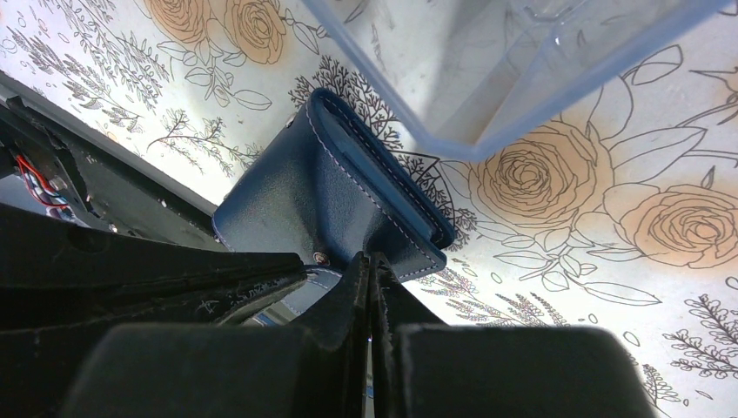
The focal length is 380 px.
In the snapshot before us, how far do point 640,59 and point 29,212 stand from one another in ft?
0.454

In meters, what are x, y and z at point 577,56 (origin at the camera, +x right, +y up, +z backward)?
(0.049, 0.037, -0.088)

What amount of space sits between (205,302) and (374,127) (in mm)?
77

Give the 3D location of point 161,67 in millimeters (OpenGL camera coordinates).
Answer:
(-97, 67, -172)

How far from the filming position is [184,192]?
0.775 ft

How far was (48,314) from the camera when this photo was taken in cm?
7.8

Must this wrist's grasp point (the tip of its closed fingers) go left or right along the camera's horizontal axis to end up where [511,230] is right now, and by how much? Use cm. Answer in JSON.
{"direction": "right", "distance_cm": 4.7}

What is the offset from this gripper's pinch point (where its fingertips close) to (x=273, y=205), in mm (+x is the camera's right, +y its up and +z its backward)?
(-40, 21, -6)

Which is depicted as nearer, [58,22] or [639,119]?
[639,119]

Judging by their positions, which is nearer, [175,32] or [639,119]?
[639,119]

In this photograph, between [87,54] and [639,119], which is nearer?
[639,119]

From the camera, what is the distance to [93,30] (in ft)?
0.600

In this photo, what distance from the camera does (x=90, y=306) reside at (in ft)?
0.281

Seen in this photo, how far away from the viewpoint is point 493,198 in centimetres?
12.3

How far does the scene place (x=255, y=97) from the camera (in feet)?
0.499

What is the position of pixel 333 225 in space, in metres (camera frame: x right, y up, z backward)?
(-0.015, -0.005, -0.147)

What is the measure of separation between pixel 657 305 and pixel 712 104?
2.50 inches

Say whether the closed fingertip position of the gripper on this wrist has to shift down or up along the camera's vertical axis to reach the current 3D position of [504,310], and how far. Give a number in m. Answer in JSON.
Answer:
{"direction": "down", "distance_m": 0.020}

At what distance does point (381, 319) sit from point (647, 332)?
9.8cm

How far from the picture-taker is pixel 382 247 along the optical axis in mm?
142

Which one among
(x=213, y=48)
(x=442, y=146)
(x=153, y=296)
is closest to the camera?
(x=153, y=296)

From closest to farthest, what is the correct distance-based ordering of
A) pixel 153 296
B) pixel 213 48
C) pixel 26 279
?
pixel 26 279, pixel 153 296, pixel 213 48

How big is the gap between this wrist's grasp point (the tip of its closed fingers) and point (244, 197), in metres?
0.061

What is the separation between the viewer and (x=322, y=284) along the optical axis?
165mm

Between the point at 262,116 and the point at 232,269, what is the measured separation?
6.8 cm

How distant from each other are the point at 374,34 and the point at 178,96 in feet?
0.376

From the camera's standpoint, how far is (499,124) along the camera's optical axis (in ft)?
0.353
